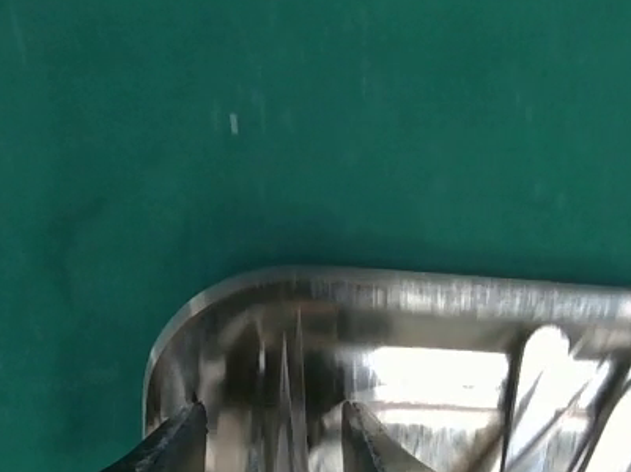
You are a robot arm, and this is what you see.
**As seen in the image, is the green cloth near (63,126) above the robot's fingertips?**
Yes.

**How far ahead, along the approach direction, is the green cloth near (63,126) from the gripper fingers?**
I'd say 3.6 centimeters.

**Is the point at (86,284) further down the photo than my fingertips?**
No.

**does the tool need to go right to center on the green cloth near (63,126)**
no

